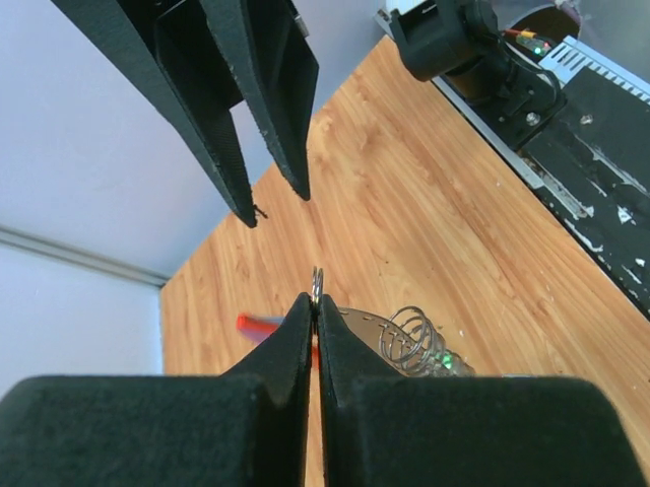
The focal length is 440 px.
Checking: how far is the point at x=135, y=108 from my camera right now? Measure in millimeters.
roughly 739 mm
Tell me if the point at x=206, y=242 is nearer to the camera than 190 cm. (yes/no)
yes
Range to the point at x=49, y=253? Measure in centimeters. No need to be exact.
roughly 87 cm
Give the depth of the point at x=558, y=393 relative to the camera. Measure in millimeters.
roughly 34 mm
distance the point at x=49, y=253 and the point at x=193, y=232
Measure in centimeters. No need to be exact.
roughly 29 cm
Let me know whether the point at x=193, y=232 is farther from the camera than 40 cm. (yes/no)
yes
